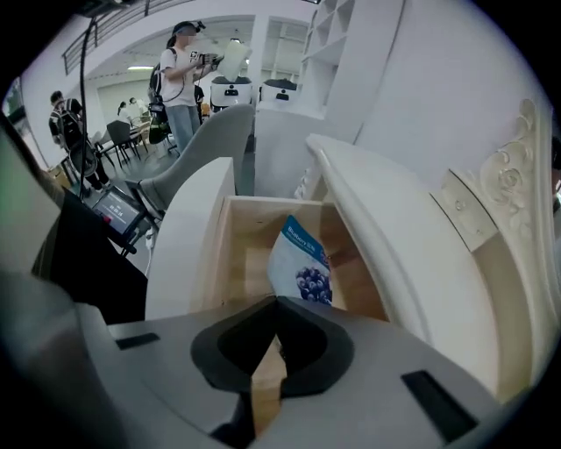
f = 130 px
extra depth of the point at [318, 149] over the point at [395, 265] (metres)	0.12
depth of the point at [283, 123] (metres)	0.59
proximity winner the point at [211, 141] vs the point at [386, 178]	point at [386, 178]
